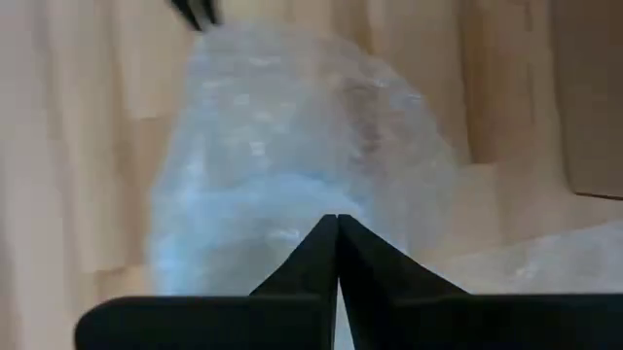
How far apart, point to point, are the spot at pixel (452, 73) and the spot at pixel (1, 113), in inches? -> 12.2 inches
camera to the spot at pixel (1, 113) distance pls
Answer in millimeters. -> 203 millimeters
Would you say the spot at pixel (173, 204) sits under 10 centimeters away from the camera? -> no
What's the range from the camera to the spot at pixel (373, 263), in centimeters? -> 7.0 centimeters
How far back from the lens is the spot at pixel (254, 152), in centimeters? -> 22.0 centimeters
